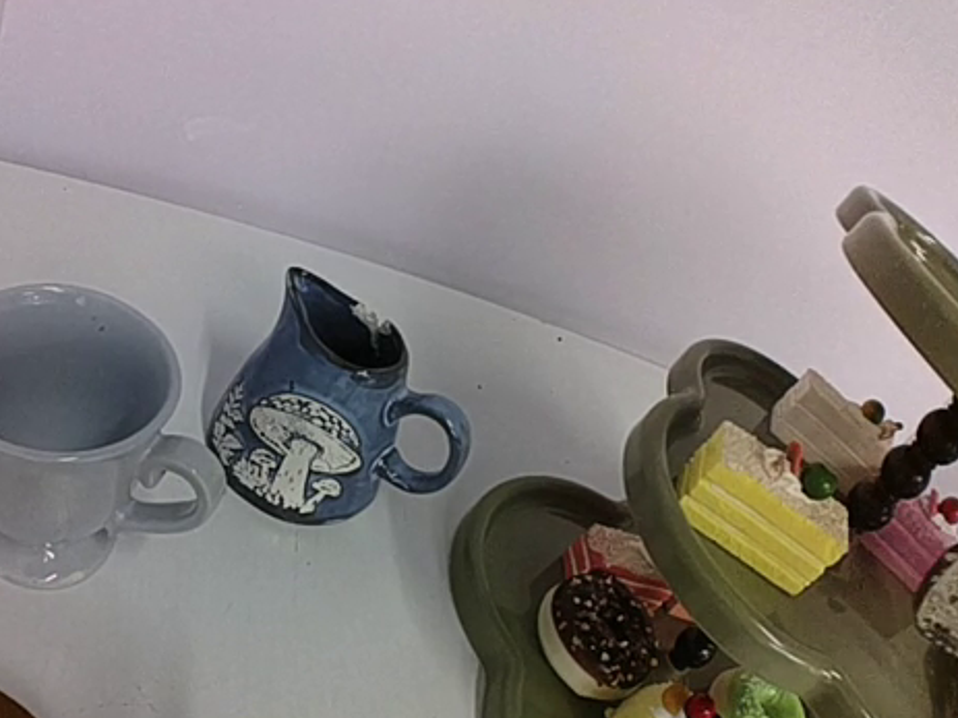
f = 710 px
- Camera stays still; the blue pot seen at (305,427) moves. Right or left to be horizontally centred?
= right
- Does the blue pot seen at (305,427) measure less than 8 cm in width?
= no
